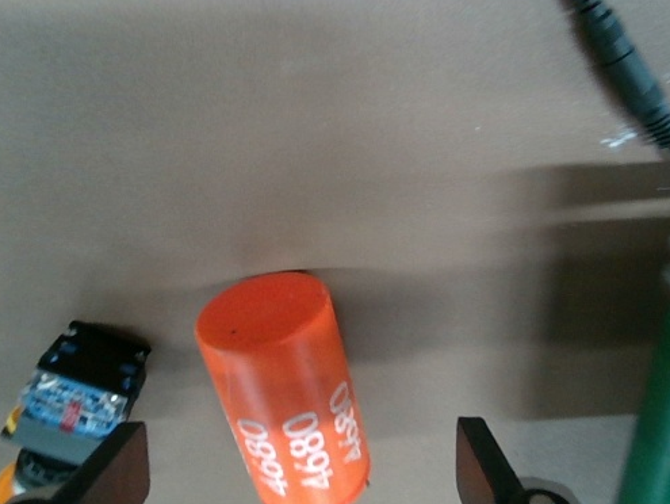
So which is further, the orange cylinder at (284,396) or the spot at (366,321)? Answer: The spot at (366,321)
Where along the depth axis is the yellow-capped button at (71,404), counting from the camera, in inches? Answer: 7.4 in
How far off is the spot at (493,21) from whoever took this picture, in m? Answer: 0.154 m
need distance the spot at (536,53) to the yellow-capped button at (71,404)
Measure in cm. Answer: 19.5 cm
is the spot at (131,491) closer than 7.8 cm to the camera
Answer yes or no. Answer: No
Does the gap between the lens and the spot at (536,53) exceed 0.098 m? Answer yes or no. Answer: Yes
